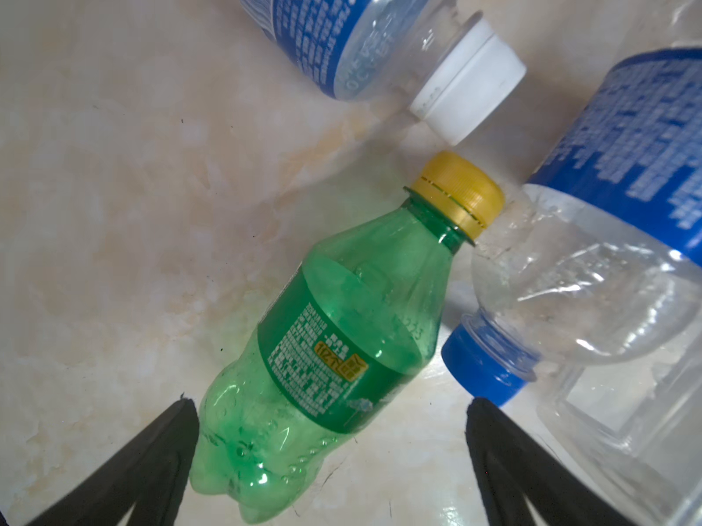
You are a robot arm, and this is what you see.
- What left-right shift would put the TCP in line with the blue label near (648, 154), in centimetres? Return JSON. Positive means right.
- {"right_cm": 8.3}
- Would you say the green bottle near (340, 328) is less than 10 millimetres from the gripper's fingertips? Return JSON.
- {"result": false}
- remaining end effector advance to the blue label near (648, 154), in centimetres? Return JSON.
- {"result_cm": 1.5}
